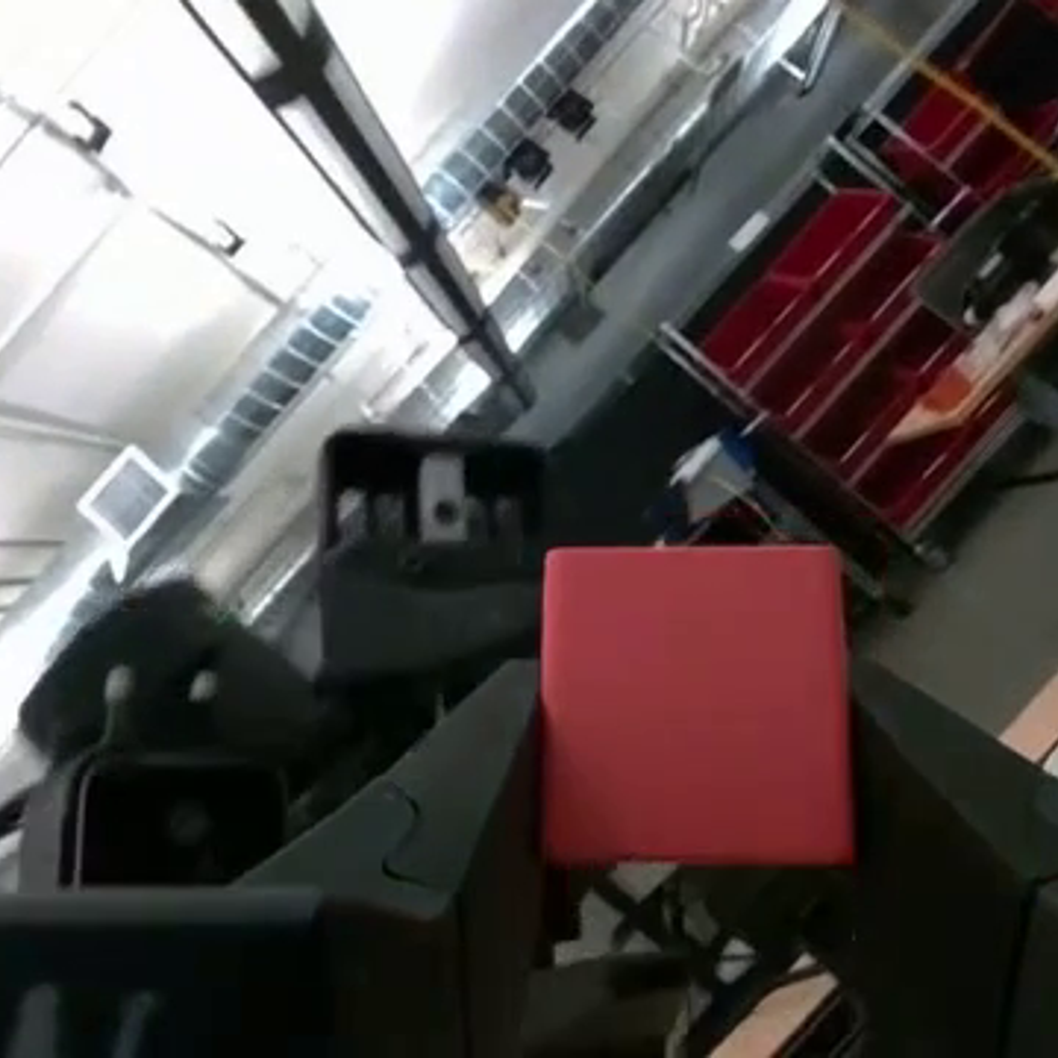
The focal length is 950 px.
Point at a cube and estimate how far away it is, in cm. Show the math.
Location: (695, 706)
Edges: (693, 548), (697, 865)
Size in the image = √((697 - 693)² + (865 - 548)²) = 317 px
Real size ≈ 3.0 cm
Depth = focal length · real size / size in the image = 950 · 3.0 / 317 = 9.0 cm
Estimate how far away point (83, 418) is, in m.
3.373
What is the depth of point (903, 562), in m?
3.818
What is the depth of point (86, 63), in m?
2.409
